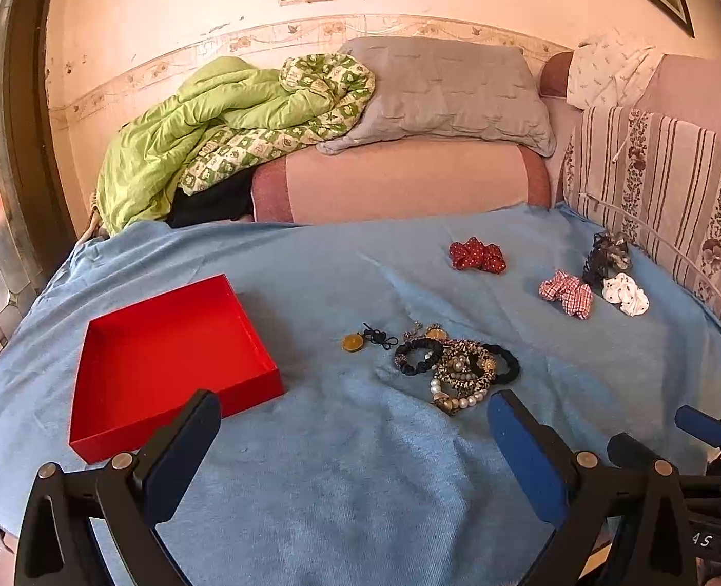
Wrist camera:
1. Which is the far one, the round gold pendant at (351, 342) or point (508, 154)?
point (508, 154)
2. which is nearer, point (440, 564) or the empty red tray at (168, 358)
point (440, 564)
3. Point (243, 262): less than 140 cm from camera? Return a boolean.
true
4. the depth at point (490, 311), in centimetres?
39.8
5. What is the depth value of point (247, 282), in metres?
0.495
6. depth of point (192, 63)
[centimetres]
71.3
